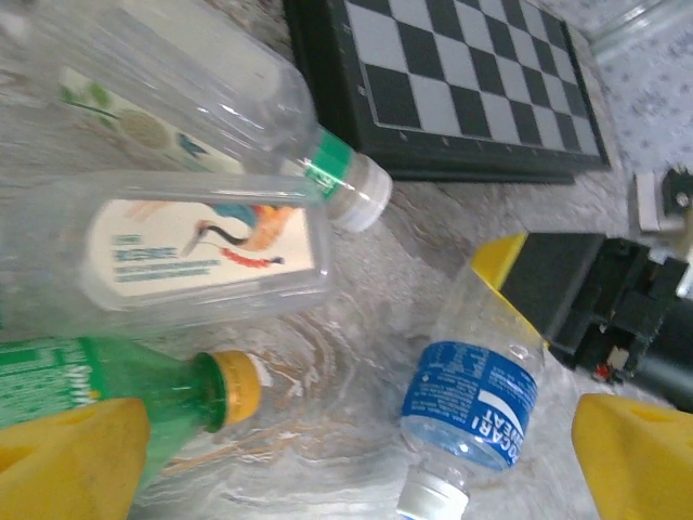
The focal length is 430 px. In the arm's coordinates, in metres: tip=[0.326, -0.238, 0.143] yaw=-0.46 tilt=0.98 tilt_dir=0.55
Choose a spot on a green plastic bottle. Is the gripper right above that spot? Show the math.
Green plastic bottle: pixel (208, 392)
Going straight down, the gripper lands at: (210, 415)
Offset right in the picture ≈ -0.002 m
Offset up in the picture ≈ 0.008 m
Picture right, in the arm's axes = (cos(yaw), sin(yaw)) = (cos(-0.46), sin(-0.46)) = (0.896, -0.444)
Picture up, in the arm's axes = (-sin(yaw), cos(yaw)) = (0.444, 0.896)
Move = offset right × picture right + offset up × picture up = -0.002 × (0.896, -0.444) + 0.008 × (0.444, 0.896) = (0.002, 0.008) m
Target = tip + move = (0.326, -0.238) + (0.002, 0.008) = (0.328, -0.230) m
Distance to move = √(0.002² + 0.008²) = 0.008 m
Lined up (within 0.02 m)? 0.008 < 0.02, so yes
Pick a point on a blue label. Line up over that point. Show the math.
Blue label: pixel (466, 387)
Going straight down, the gripper lands at: (210, 415)
Offset right in the picture ≈ 0.118 m
Offset up in the picture ≈ 0.013 m
Picture right, in the arm's axes = (cos(yaw), sin(yaw)) = (cos(-0.46), sin(-0.46)) = (0.896, -0.444)
Picture up, in the arm's axes = (-sin(yaw), cos(yaw)) = (0.444, 0.896)
Move = offset right × picture right + offset up × picture up = 0.118 × (0.896, -0.444) + 0.013 × (0.444, 0.896) = (0.112, -0.041) m
Target = tip + move = (0.326, -0.238) + (0.112, -0.041) = (0.438, -0.279) m
Distance to move = √(0.112² + (-0.041)²) = 0.119 m
Already lined up (within 0.02 m)? 0.119 ≥ 0.02, so no
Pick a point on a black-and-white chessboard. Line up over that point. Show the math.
Black-and-white chessboard: pixel (446, 89)
Going straight down, the gripper lands at: (210, 415)
Offset right in the picture ≈ 0.139 m
Offset up in the picture ≈ 0.214 m
Picture right, in the arm's axes = (cos(yaw), sin(yaw)) = (cos(-0.46), sin(-0.46)) = (0.896, -0.444)
Picture up, in the arm's axes = (-sin(yaw), cos(yaw)) = (0.444, 0.896)
Move = offset right × picture right + offset up × picture up = 0.139 × (0.896, -0.444) + 0.214 × (0.444, 0.896) = (0.220, 0.130) m
Target = tip + move = (0.326, -0.238) + (0.220, 0.130) = (0.546, -0.108) m
Distance to move = √(0.220² + 0.130²) = 0.256 m
Already lined up (within 0.02 m)? 0.256 ≥ 0.02, so no
